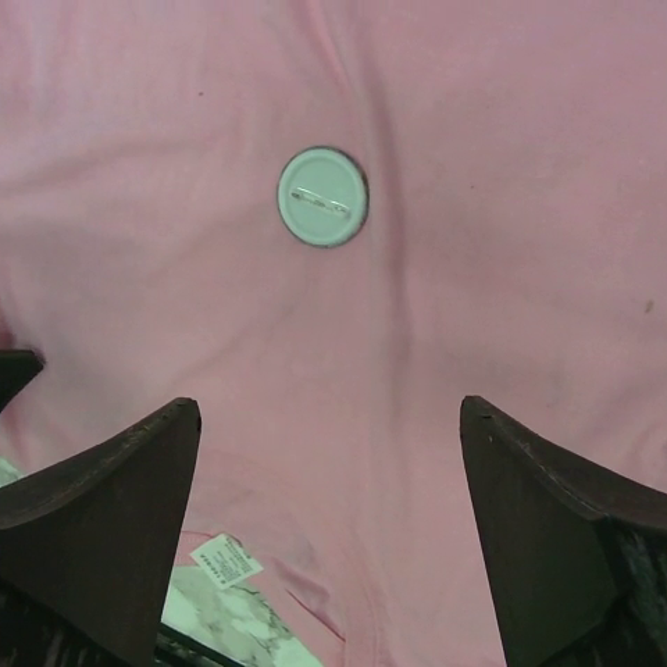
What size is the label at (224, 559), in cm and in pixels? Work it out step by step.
True size ~ 2.9 cm
Opposite edges: (209, 542), (242, 579)
Apparent size = sqrt((242 - 209)**2 + (579 - 542)**2) = 50 px
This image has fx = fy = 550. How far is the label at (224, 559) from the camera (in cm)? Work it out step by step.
Distance = focal length * true size / apparent size = 550 * 2.9 / 50 = 31.9 cm
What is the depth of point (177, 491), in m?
0.129
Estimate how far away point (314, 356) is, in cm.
26.6
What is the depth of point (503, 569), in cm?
10.8
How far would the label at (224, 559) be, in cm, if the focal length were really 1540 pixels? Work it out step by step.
Distance = focal length * true size / apparent size = 1540 * 2.9 / 50 = 89.3 cm
